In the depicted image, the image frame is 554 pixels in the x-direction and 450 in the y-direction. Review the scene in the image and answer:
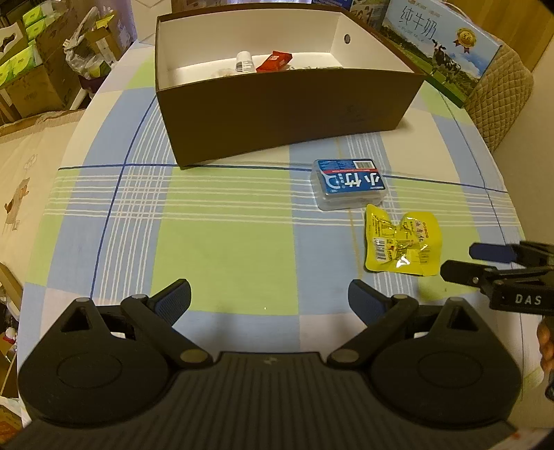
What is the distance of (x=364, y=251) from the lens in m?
0.27

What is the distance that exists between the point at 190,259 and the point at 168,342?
19.6 cm

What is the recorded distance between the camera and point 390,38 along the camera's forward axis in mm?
470

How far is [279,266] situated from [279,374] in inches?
8.10

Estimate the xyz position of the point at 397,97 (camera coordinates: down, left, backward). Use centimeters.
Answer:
(-16.9, -17.6, -29.7)

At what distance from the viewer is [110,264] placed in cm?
23.9

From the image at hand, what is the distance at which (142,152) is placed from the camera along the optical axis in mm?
308

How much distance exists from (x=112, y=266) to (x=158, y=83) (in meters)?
0.19

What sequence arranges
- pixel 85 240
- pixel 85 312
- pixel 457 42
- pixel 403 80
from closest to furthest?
pixel 85 312 < pixel 85 240 < pixel 403 80 < pixel 457 42

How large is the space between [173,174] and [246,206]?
0.332ft

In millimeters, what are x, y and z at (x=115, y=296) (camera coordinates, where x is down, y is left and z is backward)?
(80, 160, -224)

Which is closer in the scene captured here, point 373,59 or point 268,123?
point 268,123

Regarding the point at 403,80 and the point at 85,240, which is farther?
the point at 403,80

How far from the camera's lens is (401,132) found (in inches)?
14.64

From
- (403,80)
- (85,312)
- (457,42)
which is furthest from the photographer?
(457,42)

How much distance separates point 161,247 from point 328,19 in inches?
19.26

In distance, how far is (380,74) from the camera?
24.9cm

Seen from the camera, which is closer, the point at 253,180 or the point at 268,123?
the point at 268,123

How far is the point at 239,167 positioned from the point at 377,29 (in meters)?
0.54

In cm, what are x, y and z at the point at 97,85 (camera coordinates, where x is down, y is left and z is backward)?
(-53.6, 68.8, -75.6)

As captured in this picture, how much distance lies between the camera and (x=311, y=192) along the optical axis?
303 mm

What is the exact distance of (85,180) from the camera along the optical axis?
282 millimetres

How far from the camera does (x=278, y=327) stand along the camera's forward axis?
0.23 meters
